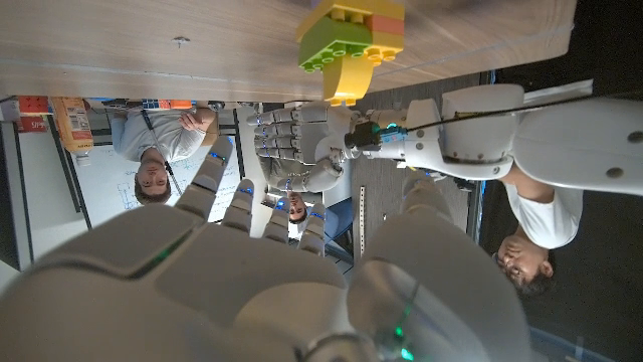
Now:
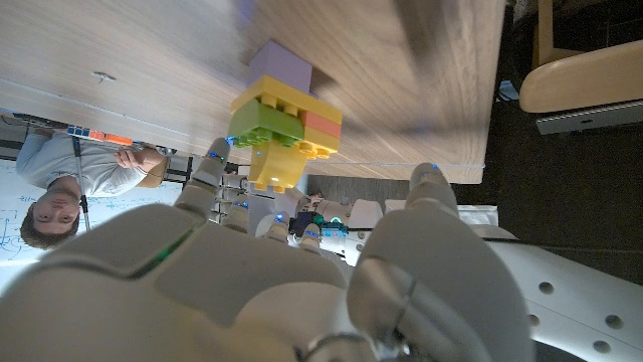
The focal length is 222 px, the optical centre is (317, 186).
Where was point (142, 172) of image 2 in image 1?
[201, 132]
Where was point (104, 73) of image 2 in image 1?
[182, 37]
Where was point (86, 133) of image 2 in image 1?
[157, 104]
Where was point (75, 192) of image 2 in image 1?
[159, 160]
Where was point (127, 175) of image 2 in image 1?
[191, 137]
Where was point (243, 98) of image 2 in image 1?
[308, 22]
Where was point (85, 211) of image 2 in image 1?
[171, 174]
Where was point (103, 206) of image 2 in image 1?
[182, 168]
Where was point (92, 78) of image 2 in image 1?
[172, 45]
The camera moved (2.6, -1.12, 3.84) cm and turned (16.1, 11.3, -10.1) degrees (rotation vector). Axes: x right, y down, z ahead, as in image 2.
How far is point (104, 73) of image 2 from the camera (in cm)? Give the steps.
Match in image 1: (182, 37)
Lens distortion: small, but non-square pixels can throw off triangulation
Depth ≈ 20.7 cm
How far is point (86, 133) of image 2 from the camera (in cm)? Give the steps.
Match in image 1: (157, 104)
Lens distortion: small, but non-square pixels can throw off triangulation
Depth ≈ 64.5 cm
